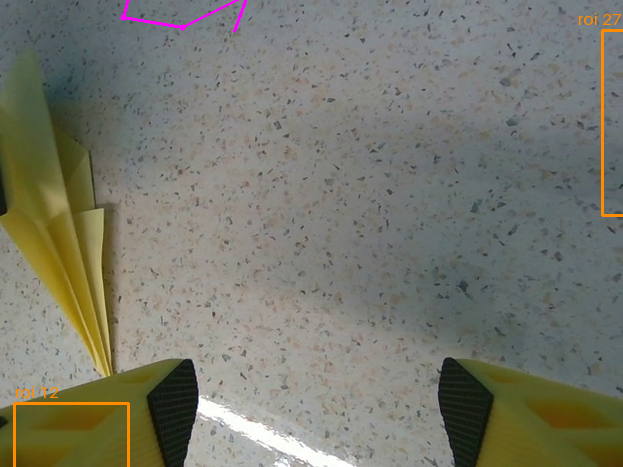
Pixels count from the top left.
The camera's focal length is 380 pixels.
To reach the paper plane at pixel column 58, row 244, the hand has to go left.
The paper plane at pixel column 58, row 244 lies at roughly 213 mm from the camera.
